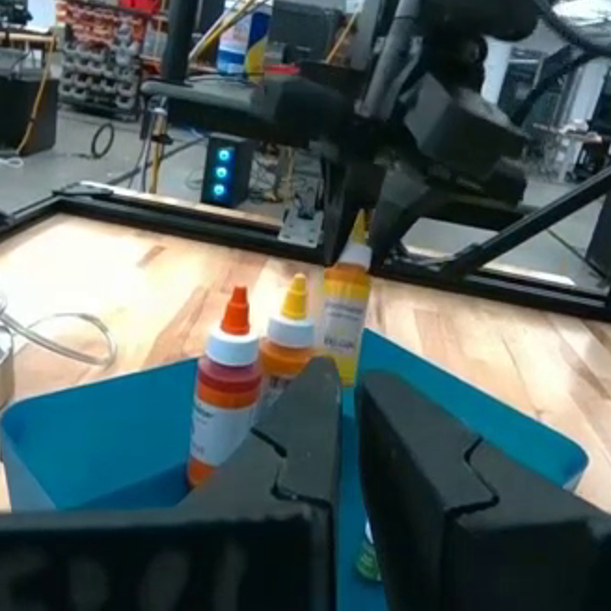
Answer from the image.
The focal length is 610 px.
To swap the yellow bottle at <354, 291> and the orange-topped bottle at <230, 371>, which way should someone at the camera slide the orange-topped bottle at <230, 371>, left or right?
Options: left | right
right
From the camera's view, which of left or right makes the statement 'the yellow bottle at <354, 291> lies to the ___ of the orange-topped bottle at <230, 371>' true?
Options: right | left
right
